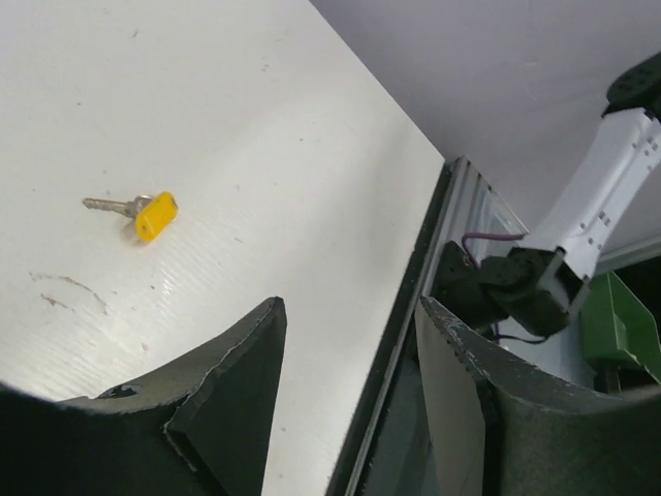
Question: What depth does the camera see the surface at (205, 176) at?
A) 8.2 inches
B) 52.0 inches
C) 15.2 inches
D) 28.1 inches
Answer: C

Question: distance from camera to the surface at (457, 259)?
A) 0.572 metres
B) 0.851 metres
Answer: A

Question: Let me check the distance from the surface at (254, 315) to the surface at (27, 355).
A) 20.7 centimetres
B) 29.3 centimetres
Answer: A

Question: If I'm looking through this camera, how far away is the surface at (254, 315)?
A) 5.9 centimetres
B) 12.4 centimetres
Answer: B

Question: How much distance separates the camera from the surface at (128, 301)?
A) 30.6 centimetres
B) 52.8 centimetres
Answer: A

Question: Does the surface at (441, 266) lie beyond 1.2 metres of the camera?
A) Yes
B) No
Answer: B

